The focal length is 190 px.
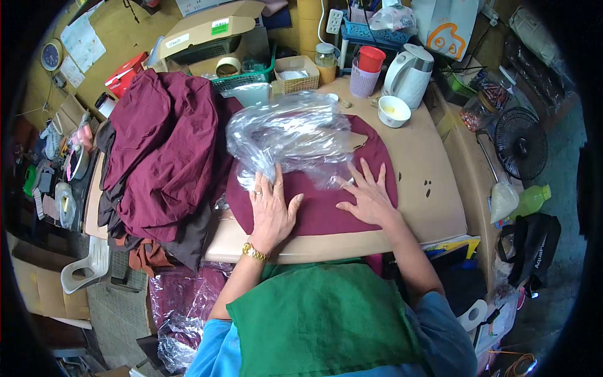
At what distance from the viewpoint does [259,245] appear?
0.346 m

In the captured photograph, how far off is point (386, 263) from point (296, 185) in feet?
1.421

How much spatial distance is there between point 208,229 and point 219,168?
147mm

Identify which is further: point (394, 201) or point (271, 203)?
point (394, 201)

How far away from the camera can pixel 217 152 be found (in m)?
0.430

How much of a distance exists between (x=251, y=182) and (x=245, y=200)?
0.141 ft

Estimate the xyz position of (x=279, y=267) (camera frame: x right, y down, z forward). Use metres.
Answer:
(-0.052, 0.205, 0.492)

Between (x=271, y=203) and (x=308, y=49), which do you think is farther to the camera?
(x=308, y=49)

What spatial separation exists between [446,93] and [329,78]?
0.544 meters

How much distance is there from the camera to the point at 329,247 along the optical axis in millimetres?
434

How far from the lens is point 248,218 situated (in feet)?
1.297

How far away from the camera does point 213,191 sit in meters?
0.425

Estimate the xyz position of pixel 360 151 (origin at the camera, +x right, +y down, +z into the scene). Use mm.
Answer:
(156, -101, 466)

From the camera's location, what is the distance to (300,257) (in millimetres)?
444

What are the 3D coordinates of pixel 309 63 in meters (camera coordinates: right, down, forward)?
(0.038, -0.449, 0.571)

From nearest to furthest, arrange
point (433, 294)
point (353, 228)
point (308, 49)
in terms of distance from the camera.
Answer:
point (433, 294) < point (353, 228) < point (308, 49)

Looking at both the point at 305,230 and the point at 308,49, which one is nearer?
the point at 305,230

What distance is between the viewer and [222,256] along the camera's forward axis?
41.9 centimetres

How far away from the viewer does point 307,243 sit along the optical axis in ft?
1.445

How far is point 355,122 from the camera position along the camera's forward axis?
0.478 metres

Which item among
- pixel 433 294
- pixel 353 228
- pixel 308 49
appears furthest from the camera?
pixel 308 49

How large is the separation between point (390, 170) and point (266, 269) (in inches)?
16.17

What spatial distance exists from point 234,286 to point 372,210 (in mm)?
328
